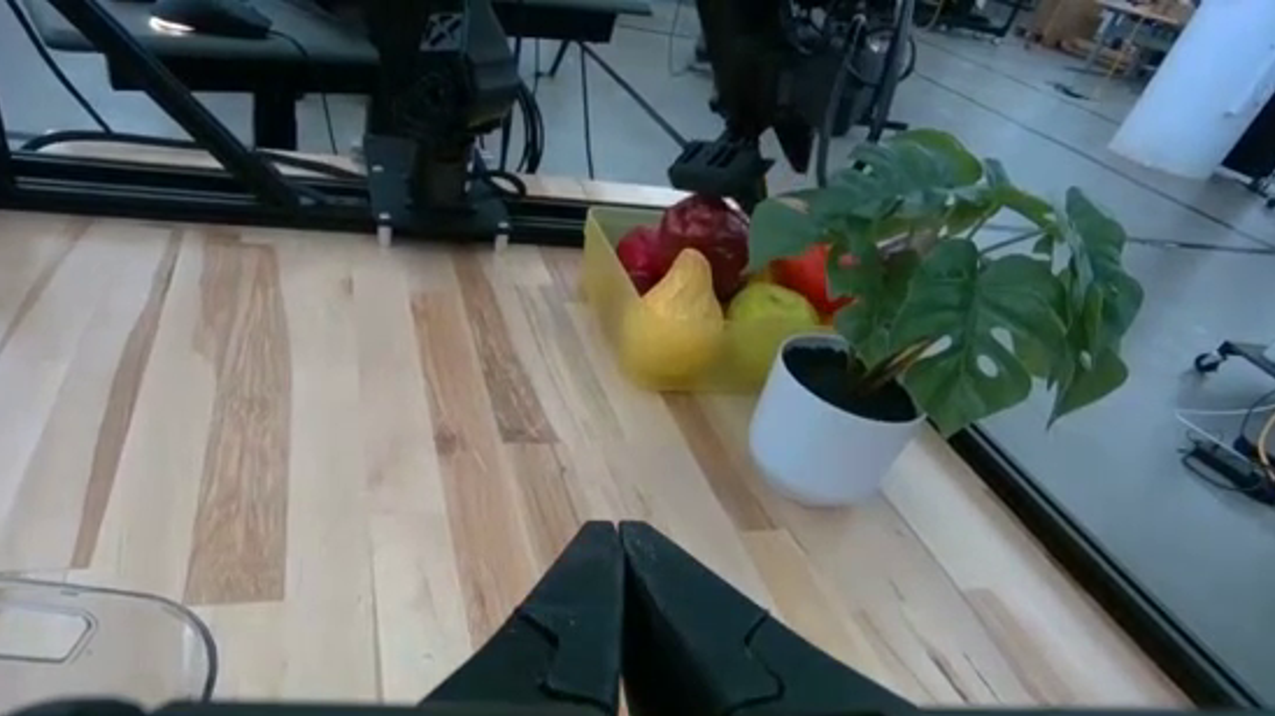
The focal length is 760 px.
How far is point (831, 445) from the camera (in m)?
0.457
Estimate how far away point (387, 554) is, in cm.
40.3
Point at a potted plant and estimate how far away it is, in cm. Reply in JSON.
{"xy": [971, 317], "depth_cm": 36.5}
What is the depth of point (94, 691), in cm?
31.6
